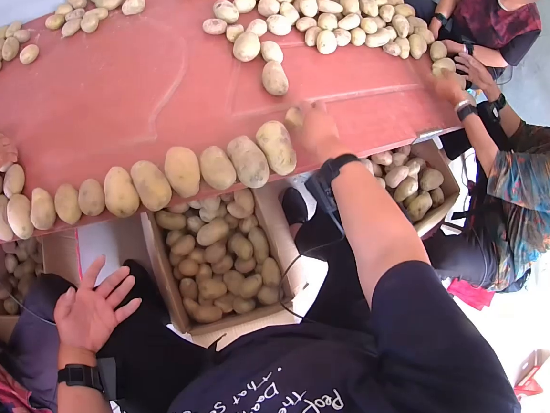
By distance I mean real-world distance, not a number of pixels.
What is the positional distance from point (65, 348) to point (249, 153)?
1.481ft

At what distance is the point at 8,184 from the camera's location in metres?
0.42

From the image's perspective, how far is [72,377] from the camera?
0.949 feet

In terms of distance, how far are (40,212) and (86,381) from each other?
327 millimetres

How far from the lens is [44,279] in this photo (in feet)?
1.48

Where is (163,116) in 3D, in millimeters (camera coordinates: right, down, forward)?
(-235, -189, 571)

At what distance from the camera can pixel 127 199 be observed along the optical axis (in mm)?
475

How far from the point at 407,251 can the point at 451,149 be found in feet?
2.87

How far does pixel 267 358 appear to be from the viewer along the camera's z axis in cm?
31.1

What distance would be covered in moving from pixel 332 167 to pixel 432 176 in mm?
578

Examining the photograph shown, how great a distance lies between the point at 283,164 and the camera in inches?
21.26

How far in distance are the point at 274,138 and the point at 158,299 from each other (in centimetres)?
54.4

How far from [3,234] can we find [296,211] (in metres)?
0.79

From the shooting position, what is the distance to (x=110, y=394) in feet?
0.99

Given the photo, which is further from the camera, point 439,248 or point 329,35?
point 329,35

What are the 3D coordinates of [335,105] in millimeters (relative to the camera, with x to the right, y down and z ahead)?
(152, -235, 666)

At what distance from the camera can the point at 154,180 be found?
48.9cm

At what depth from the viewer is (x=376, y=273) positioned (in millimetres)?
356

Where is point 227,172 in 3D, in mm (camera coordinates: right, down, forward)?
(-85, -60, 521)
